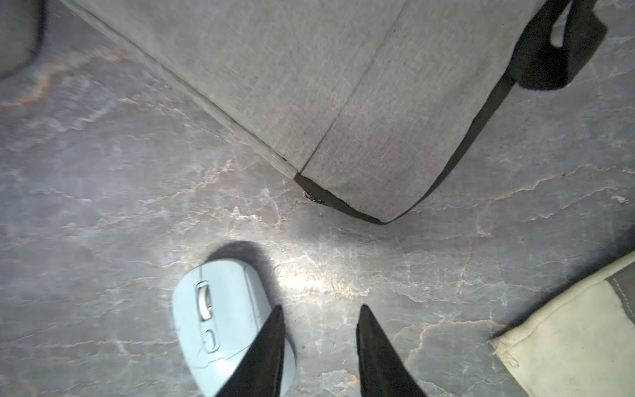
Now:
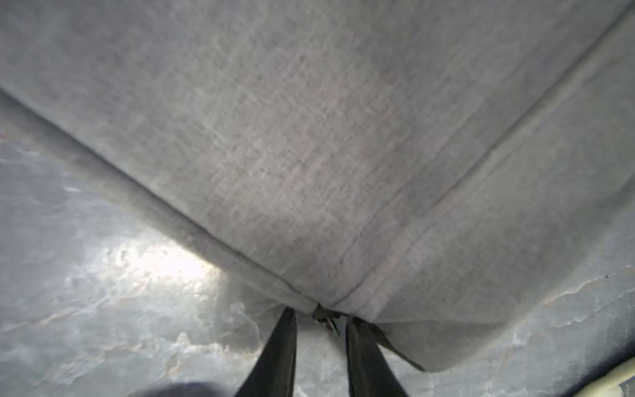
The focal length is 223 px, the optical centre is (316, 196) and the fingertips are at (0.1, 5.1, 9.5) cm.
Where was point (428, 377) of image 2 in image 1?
[403, 256]
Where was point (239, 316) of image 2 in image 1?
[266, 197]
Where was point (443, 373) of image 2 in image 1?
[416, 255]
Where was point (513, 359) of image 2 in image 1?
[481, 249]
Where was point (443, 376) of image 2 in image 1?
[416, 257]
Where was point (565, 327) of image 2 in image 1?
[530, 222]
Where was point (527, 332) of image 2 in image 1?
[489, 225]
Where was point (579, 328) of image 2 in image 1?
[548, 225]
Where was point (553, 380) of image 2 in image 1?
[533, 276]
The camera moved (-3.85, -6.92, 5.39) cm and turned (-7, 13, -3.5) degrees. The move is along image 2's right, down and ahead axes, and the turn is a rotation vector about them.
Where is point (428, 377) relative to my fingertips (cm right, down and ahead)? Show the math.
In image 1: (403, 256)
Lens distortion: small
Corrected for the turn = (403, 256) rotated by (7, -13, 3.5) degrees = (345, 228)
Parallax in y = 228 - 377 = -149 px
Pixels from centre = 228 - 196 = 32 px
Depth = (focal length * move down - pixels from centre * move ahead) / parallax = (223 * (-6.92) - 32 * 5.39) / (-149) = (-1543.16 - 172.48) / (-149) = -1715.64 / (-149) = 11.5 cm
Right of the camera ≈ 5.8 cm
Down from the camera ≈ 8.8 cm
Offset = (right, down, depth) - fingertips = (5.8, 8.8, 11.5) - (0.1, 5.1, 9.5) = (5.7, 3.7, 2.0) cm
Would closing now pinch that exact spot? no
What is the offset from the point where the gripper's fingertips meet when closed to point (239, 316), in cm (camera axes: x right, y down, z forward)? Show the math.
In image 1: (266, 197)
Lens distortion: small
Corrected for the turn = (266, 197) rotated by (7, -13, 3.5) degrees = (209, 163)
Parallax in y = 163 - 316 = -153 px
Pixels from centre = 163 - 196 = -33 px
Depth = (focal length * move down - pixels from centre * move ahead) / parallax = (223 * (-6.92) - (-33) * 5.39) / (-153) = (-1543.16 - (-177.87)) / (-153) = -1365.29 / (-153) = 8.9 cm
Right of the camera ≈ -3.1 cm
Down from the camera ≈ 4.5 cm
Offset = (right, down, depth) - fingertips = (-3.1, 4.5, 8.9) - (0.1, 5.1, 9.5) = (-3.2, -0.6, -0.6) cm
Would closing now pinch that exact spot? maybe
